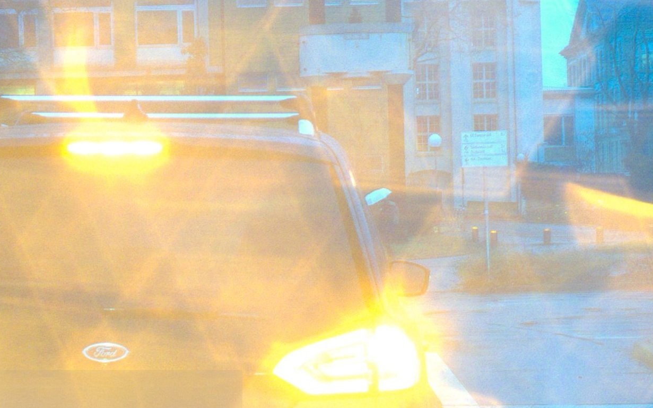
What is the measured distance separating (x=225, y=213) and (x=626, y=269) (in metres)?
8.18

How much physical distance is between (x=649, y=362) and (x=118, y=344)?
8.39 m

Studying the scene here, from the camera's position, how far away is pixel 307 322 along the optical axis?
4.77 metres

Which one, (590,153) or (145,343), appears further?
(590,153)

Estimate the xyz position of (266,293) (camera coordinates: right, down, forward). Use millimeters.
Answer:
(-157, 233, 4773)

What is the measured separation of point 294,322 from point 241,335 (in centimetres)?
14

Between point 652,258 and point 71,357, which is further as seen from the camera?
point 652,258

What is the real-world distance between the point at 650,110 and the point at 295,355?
826 cm

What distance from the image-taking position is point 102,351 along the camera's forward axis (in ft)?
15.6

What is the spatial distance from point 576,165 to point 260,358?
8.32 meters

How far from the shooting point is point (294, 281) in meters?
4.83

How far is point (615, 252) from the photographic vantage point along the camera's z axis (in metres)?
12.6

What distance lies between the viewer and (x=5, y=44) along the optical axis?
1284 cm

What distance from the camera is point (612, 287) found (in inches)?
500

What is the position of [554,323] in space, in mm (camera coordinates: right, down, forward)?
(1583, 823, 12611)

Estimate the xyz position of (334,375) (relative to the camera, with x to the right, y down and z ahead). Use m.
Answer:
(0.02, 0.45, 4.79)

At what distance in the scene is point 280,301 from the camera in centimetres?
478

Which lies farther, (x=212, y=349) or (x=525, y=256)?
(x=525, y=256)

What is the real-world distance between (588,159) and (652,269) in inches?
34.6

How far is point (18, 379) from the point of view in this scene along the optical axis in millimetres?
4746

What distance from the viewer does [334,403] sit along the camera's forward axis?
15.7ft
